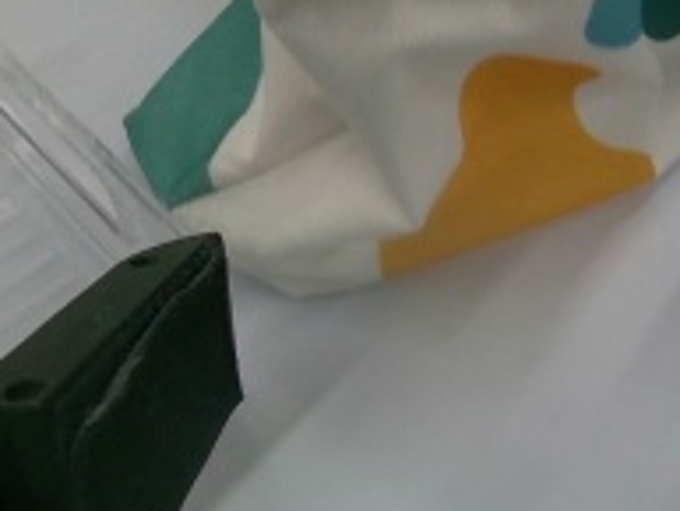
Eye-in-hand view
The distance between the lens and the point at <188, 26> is 0.300 m.
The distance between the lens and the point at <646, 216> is 0.260 m.
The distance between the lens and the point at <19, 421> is 0.067 m.
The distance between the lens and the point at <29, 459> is 0.068 m.
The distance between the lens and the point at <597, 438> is 0.221 m.
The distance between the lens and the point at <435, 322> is 0.240 m.
